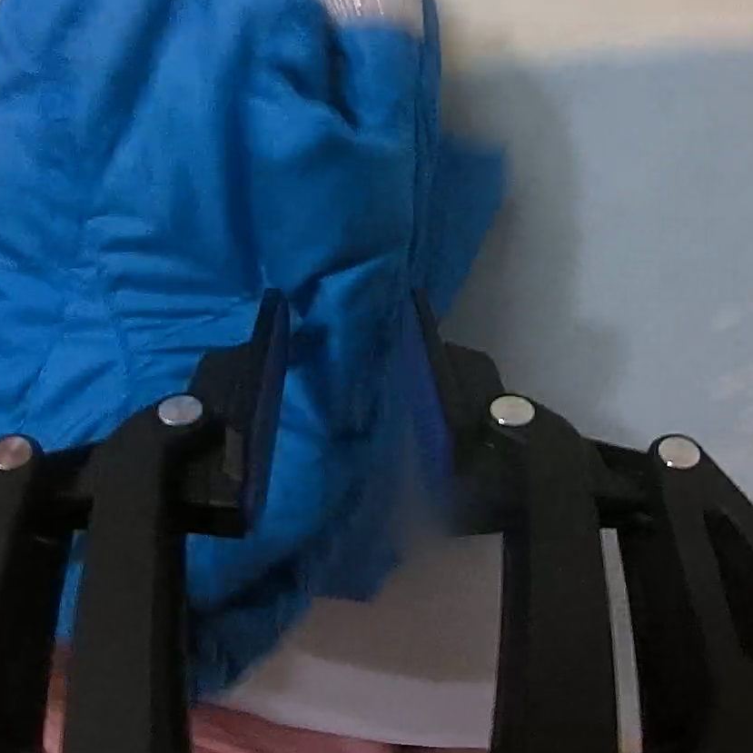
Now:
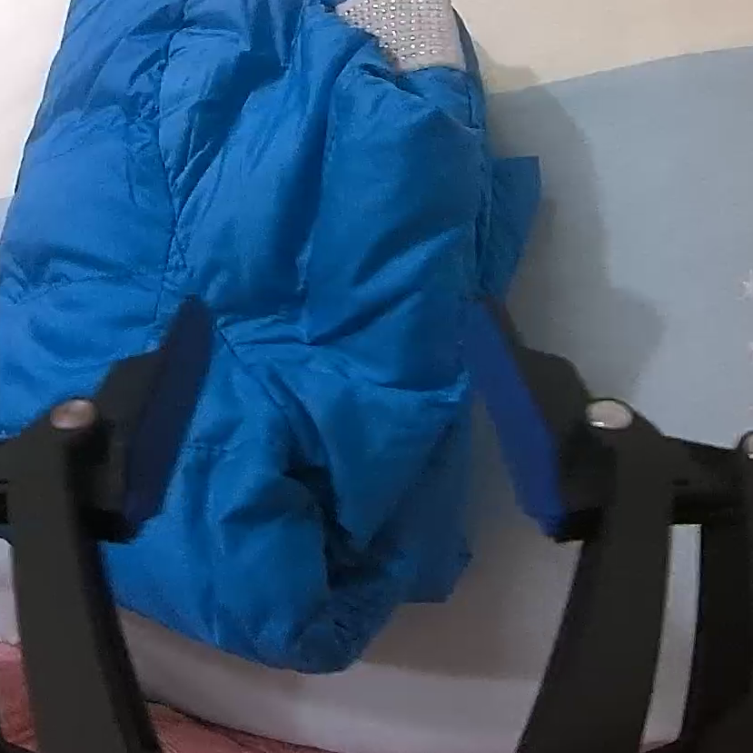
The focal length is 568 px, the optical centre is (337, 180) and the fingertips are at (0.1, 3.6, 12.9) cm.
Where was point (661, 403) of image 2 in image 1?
[616, 430]
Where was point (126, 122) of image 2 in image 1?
[44, 86]
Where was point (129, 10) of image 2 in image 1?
out of view
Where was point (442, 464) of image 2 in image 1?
[371, 468]
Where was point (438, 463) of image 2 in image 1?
[367, 466]
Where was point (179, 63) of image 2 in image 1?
[103, 27]
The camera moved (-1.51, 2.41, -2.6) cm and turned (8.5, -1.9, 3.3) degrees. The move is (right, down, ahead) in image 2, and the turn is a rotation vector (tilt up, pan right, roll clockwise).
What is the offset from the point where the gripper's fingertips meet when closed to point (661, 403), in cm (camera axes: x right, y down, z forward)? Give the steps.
Same point in image 1: (616, 430)
Lens distortion: large, but it has little effect on this depth
With the camera's turn undone = (616, 430) rotated by (-8.5, 1.9, -3.3) degrees = (682, 525)
Parallax in y = 525 − 403 = 122 px
Pixels from centre = 525 − 180 = 345 px
Depth = (focal length × move down − pixels from centre × move ahead) ÷ parallax = (568 × 2.41 − 345 × (-2.6)) ÷ 122 = (1368.88 − (-897)) ÷ 122 = 2265.88 ÷ 122 = 18.6 cm
Right of the camera ≈ 12.9 cm
Down from the camera ≈ 8.9 cm
From the fingertips = (right, down, depth) − fingertips = (12.9, 8.9, 18.6) − (0.1, 3.6, 12.9) = (12.8, 5.3, 5.7) cm
Is that point where the fingertips would close? no
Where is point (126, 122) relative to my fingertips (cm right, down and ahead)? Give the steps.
Same point in image 1: (44, 86)
Lens distortion: large, but it has little effect on this depth
With the camera's turn undone = (44, 86) rotated by (-8.5, 1.9, -3.3) degrees = (68, 188)
Parallax in y = 188 − 122 = 66 px
Pixels from centre = 188 − 180 = 8 px
Depth = (focal length × move down − pixels from centre × move ahead) ÷ parallax = (568 × 2.41 − 8 × (-2.6)) ÷ 66 = (1368.88 − (-20.8)) ÷ 66 = 1389.68 ÷ 66 = 21.1 cm
Right of the camera ≈ -8.3 cm
Down from the camera ≈ -2.3 cm
From the fingertips = (right, down, depth) − fingertips = (-8.3, -2.3, 21.1) − (0.1, 3.6, 12.9) = (-8.4, -5.9, 8.2) cm
Is that point where the fingertips would close? no
